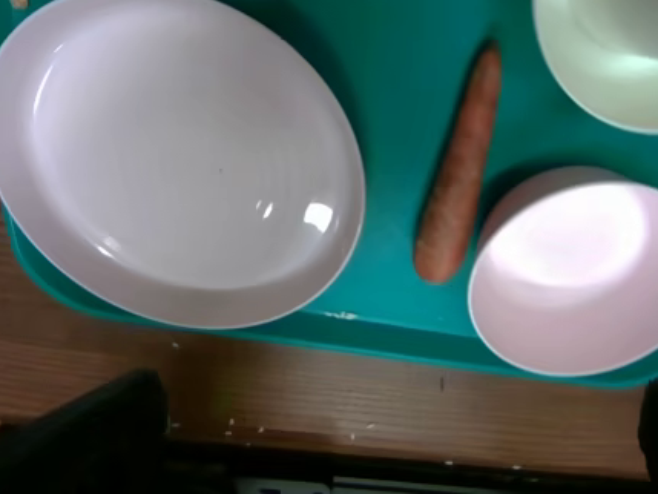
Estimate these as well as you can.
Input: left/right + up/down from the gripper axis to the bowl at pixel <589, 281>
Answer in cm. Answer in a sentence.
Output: The sideways and vertical offset from the gripper's axis to the bowl at pixel <589, 281> is 11.2 centimeters to the right and 9.4 centimeters down.
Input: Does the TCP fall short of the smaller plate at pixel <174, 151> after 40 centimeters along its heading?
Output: No
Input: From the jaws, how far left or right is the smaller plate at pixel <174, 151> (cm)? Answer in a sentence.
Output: The sideways correction needed to align the end effector with the smaller plate at pixel <174, 151> is 11.9 centimeters to the left.
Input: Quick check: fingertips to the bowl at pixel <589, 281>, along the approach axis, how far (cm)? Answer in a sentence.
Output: Moving straight along its axis, the tool tip reaches the level of the bowl at pixel <589, 281> after 18.3 centimeters.
